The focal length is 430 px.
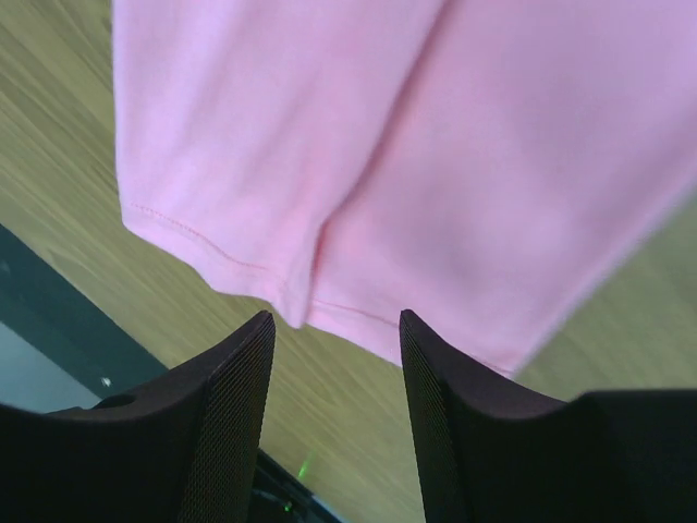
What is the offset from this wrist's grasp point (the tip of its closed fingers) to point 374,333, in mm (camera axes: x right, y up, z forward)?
(18, -18, 83)

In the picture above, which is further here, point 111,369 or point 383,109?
point 111,369

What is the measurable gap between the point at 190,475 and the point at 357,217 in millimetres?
134

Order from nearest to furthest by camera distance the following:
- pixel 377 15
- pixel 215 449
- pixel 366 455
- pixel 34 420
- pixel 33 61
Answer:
pixel 34 420, pixel 215 449, pixel 377 15, pixel 33 61, pixel 366 455

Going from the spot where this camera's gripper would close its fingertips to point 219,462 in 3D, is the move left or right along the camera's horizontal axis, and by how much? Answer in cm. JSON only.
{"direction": "left", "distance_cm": 2.2}

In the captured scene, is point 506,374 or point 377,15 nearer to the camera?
point 377,15

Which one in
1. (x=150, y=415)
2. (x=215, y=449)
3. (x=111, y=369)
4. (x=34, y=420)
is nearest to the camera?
(x=34, y=420)

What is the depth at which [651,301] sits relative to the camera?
0.17m

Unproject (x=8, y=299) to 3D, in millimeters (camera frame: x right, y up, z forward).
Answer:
(-273, -27, 339)

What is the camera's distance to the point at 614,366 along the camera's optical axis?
0.20 meters

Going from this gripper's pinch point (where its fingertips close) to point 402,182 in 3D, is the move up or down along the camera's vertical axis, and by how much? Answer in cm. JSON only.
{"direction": "up", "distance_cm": 5.2}

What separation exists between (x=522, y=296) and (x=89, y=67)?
0.704 feet

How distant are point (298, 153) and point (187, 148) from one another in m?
0.06

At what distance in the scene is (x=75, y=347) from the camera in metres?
0.35

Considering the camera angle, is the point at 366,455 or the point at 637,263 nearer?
the point at 637,263

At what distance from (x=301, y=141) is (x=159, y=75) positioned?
0.07 metres

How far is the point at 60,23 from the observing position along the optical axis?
17.8 centimetres

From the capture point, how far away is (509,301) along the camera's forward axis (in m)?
0.19

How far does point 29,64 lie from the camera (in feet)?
0.64

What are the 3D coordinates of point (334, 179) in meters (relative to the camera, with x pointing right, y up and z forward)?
(-0.007, 0.036, 0.182)

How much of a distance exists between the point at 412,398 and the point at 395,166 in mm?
91

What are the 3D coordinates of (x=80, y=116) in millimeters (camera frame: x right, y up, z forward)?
(-130, 71, 205)

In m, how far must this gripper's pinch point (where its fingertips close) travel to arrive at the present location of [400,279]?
0.06

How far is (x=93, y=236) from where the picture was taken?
0.26 metres

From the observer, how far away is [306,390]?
0.29m

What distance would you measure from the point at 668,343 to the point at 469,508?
0.16 meters

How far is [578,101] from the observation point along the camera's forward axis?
0.451 ft
